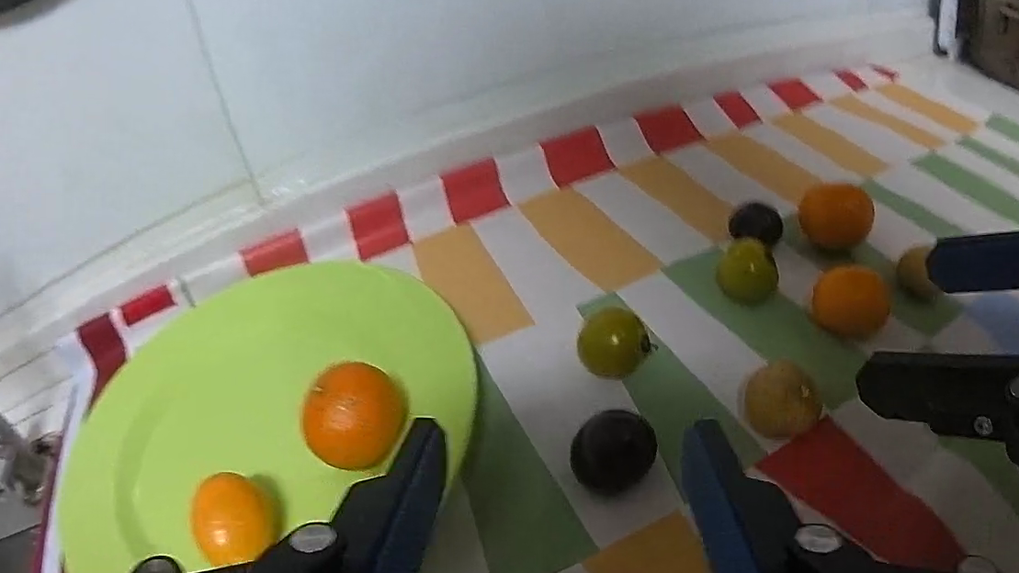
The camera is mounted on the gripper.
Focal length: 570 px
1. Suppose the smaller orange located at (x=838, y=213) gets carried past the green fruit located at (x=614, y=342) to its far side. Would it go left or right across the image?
left
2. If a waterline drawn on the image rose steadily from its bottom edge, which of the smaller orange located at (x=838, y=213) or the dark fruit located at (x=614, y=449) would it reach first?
the dark fruit
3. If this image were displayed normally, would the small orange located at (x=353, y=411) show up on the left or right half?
left
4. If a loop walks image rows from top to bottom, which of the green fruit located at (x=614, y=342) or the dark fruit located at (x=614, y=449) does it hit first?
the green fruit
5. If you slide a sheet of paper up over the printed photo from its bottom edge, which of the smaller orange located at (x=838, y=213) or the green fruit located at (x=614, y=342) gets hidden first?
the green fruit
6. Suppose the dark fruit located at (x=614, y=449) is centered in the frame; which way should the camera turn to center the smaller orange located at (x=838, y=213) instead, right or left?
right
